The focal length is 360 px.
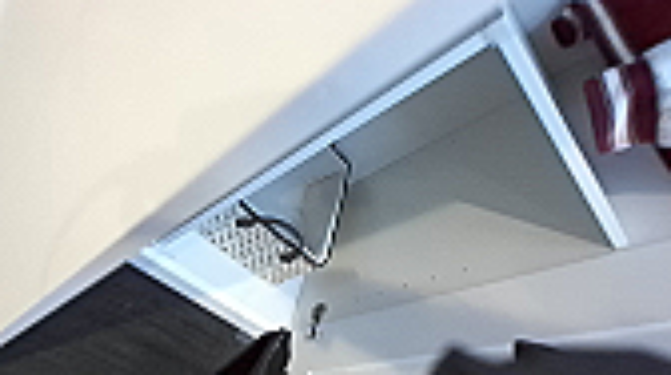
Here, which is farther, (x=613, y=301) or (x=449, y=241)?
(x=449, y=241)

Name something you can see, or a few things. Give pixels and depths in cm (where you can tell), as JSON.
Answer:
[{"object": "wardrobe", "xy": [481, 225], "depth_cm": 70.4}, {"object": "garment", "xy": [629, 97]}, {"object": "wire basket", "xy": [265, 241]}]

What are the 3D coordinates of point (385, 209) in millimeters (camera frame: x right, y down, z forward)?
(147, 31, 960)

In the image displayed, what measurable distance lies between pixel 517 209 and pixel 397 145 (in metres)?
0.44

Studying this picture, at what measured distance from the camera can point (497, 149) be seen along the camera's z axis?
0.80 m

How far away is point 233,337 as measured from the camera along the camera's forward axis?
35.27 inches

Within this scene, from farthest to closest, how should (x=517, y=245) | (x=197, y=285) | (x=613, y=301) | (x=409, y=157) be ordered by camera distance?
(x=409, y=157) → (x=197, y=285) → (x=517, y=245) → (x=613, y=301)

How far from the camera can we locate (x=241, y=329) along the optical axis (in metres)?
0.91

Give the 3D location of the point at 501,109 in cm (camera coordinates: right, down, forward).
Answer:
(41.9, -21.6, 87.8)

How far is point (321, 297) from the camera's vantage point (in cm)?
92.3

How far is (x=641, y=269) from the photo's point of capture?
0.47 metres

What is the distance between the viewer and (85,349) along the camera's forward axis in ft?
2.17

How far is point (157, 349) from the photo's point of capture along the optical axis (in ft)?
2.47

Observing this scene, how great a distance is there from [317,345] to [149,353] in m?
0.35

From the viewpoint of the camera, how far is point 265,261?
87.7cm

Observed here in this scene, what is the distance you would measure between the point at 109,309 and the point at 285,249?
1.220 ft

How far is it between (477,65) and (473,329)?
1.948 feet

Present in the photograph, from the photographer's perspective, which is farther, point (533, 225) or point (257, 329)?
point (257, 329)
